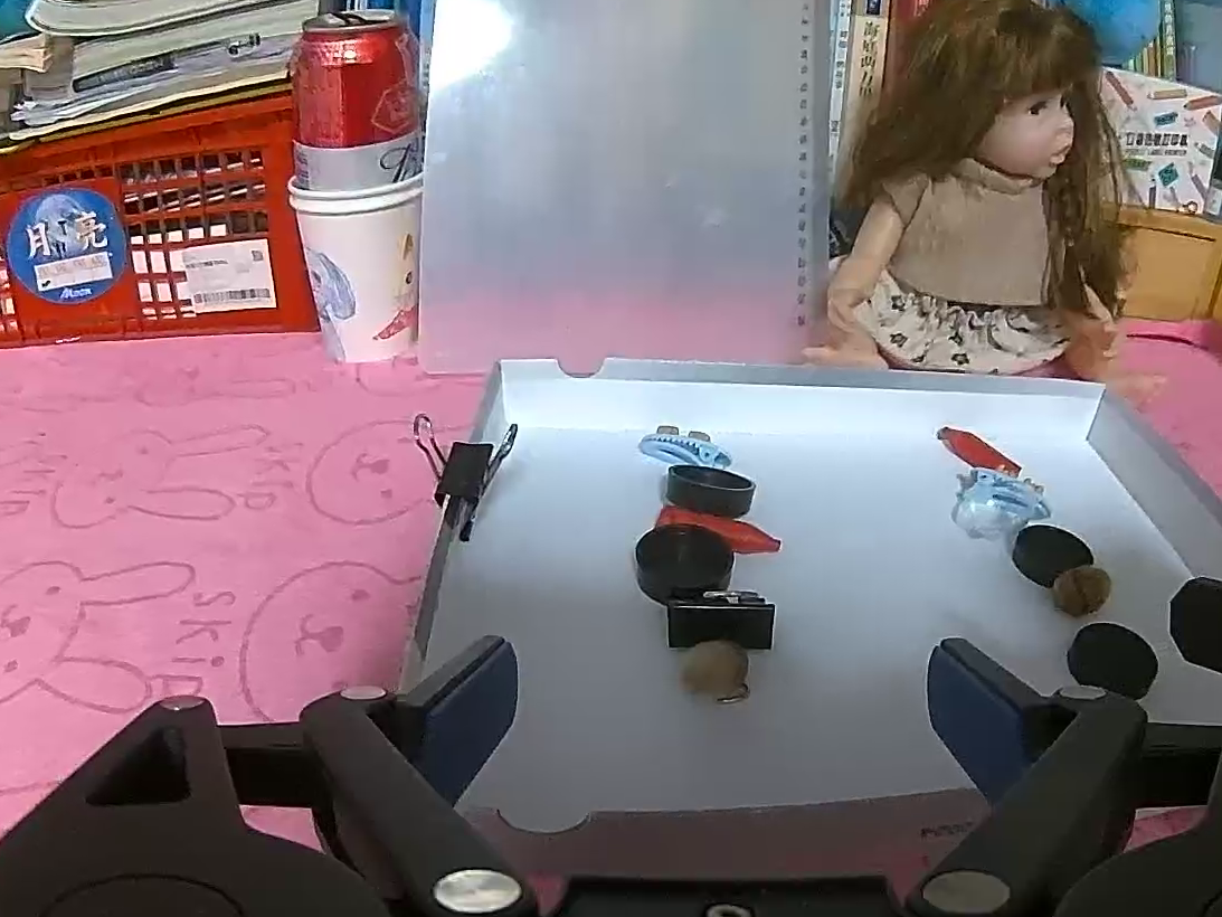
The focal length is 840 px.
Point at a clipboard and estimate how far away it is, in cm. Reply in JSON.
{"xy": [622, 103], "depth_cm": 42.3}
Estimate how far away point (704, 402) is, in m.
0.377
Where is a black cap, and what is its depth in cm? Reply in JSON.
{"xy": [685, 561], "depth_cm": 28.7}
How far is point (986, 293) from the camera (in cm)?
46.8
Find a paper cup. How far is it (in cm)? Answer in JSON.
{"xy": [359, 206], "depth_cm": 37.5}
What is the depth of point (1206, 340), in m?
0.566
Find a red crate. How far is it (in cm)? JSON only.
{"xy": [85, 237], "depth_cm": 40.2}
